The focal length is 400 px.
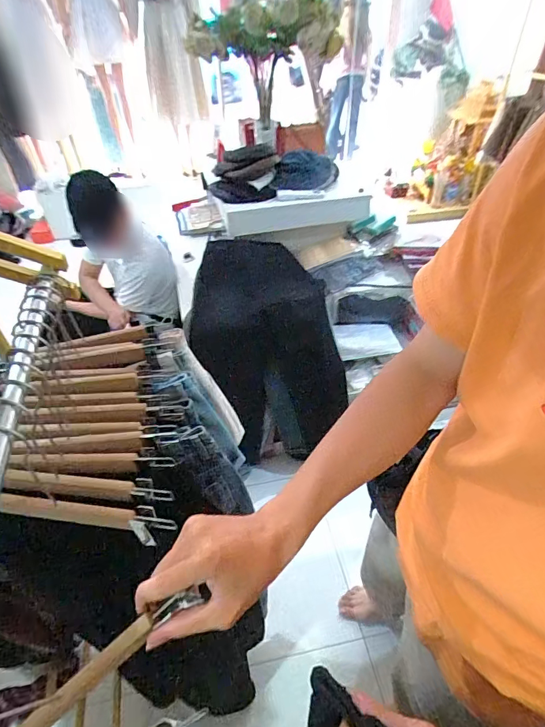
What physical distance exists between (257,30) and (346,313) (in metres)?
0.90

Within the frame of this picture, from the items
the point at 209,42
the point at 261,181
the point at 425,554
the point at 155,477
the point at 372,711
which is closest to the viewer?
the point at 372,711

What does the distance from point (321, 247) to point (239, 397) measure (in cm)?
66.0

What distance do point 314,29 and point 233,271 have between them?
0.72 meters

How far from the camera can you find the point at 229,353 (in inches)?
59.76

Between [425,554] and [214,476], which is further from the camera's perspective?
[214,476]

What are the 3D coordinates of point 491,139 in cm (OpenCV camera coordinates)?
(104.2, -106.9, 190.2)

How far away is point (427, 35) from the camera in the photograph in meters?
1.93

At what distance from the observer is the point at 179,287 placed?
66.96 inches

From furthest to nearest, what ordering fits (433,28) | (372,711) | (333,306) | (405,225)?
1. (405,225)
2. (433,28)
3. (333,306)
4. (372,711)

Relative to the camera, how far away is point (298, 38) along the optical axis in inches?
39.57

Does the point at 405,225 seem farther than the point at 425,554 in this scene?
Yes

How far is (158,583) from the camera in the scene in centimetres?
33.9

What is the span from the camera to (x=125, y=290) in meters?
1.50

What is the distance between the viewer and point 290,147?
1459 mm

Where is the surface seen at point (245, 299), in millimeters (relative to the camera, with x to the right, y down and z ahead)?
(-99, -235, 1475)

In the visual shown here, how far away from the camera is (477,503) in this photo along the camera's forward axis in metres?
0.39

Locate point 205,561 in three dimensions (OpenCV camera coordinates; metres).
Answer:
(-0.054, 0.160, 0.322)

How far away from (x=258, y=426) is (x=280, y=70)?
2.01m

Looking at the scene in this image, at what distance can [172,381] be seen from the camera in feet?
2.12

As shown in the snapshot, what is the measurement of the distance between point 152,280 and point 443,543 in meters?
1.39

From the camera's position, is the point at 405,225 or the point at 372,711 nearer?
the point at 372,711

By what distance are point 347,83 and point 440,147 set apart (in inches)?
26.23
